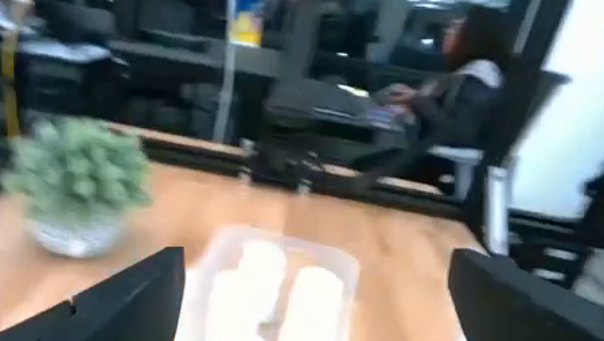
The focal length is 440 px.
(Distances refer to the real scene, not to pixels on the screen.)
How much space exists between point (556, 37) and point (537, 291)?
747mm

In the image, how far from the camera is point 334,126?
1193 millimetres

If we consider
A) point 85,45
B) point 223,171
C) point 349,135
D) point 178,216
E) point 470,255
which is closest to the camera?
point 470,255

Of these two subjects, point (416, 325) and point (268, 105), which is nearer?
point (416, 325)

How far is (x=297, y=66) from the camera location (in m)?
0.747

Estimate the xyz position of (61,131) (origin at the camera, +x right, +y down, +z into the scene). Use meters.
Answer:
(-0.255, -0.041, 0.441)

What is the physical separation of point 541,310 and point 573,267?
0.918 metres

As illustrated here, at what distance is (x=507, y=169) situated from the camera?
76.9 centimetres

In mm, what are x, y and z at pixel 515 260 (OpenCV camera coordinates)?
(394, 168, 832)

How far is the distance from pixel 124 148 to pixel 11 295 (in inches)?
7.23

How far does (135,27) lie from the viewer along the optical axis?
3.592ft

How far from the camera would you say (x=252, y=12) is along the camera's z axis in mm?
1578

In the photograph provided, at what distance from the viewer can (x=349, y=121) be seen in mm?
1186

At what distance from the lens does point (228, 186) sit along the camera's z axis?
0.741 metres

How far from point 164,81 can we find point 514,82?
2.662 ft

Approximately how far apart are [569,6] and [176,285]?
0.779 metres

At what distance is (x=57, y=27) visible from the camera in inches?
82.53

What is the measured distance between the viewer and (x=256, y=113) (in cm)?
112.8

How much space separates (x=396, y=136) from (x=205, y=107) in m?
0.517

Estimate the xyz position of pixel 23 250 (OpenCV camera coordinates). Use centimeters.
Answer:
(-30.8, 8.7, 45.0)

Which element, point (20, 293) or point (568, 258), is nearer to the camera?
point (20, 293)

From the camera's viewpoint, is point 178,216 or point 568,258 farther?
point 568,258

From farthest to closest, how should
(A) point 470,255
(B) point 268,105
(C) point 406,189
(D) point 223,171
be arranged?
1. (C) point 406,189
2. (D) point 223,171
3. (B) point 268,105
4. (A) point 470,255
